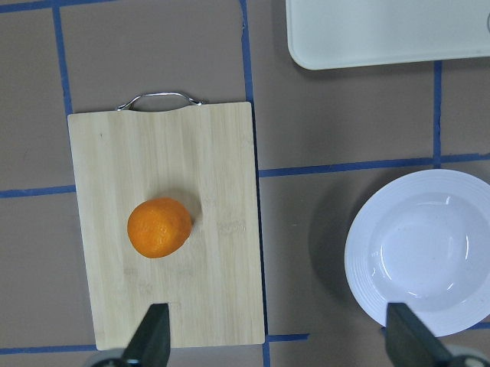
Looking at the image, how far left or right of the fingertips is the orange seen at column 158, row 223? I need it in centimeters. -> My estimate is 11.8 centimeters to the left.
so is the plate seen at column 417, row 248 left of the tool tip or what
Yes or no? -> no
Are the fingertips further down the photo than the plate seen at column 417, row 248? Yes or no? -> Yes.
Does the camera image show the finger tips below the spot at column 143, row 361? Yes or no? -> No.
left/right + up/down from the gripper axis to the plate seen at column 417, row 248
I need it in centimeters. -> It's 21.7 centimeters to the right and 6.5 centimeters down in the gripper's frame.
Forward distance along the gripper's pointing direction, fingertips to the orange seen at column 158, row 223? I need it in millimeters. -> Still 255 millimeters.
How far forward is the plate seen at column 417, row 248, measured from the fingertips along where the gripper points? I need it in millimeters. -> 318 millimeters ahead.
